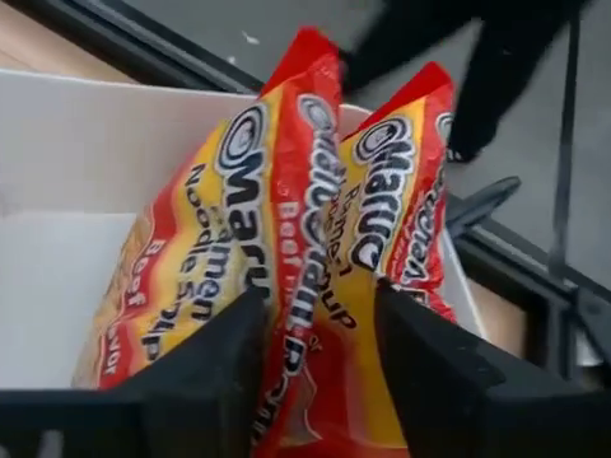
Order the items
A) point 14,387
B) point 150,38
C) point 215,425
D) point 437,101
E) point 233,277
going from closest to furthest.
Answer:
point 215,425, point 233,277, point 437,101, point 14,387, point 150,38

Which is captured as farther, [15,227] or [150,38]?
[150,38]

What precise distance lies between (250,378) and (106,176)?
150 mm

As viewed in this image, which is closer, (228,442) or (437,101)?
(228,442)

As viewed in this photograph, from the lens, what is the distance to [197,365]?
0.206 feet

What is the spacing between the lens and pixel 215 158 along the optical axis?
115mm

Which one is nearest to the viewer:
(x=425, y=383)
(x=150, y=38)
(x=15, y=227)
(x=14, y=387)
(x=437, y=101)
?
(x=425, y=383)

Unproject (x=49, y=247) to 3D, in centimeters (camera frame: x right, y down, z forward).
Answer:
(-12.0, 0.9, 18.6)

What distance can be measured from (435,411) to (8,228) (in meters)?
0.20

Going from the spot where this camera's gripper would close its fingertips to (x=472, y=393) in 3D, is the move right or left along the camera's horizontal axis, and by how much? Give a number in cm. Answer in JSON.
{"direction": "right", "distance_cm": 2.0}

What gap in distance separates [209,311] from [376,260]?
43 mm

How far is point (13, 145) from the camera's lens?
173 millimetres

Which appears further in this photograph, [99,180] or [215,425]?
[99,180]

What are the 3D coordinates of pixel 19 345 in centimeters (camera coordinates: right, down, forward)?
(-11.7, 4.8, 16.2)

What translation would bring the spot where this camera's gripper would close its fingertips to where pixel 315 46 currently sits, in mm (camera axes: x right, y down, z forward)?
(-2, -68, 1)

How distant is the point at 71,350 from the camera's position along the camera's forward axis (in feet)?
0.55

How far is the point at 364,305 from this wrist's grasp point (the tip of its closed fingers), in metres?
0.01

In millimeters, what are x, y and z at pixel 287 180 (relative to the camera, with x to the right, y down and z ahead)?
(-5, -12, 99)

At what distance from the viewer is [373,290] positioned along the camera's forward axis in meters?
0.10

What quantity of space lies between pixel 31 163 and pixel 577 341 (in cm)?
29.6

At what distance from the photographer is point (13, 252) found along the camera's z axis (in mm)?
179

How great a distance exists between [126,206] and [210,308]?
0.13m

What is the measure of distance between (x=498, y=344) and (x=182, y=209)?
0.656 feet

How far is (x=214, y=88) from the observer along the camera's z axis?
256 mm

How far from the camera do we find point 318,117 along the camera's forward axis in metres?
0.10

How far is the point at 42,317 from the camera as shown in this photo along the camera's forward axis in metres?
0.17

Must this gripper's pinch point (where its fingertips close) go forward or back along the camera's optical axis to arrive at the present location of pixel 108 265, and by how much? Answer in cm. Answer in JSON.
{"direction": "forward", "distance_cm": 8.2}
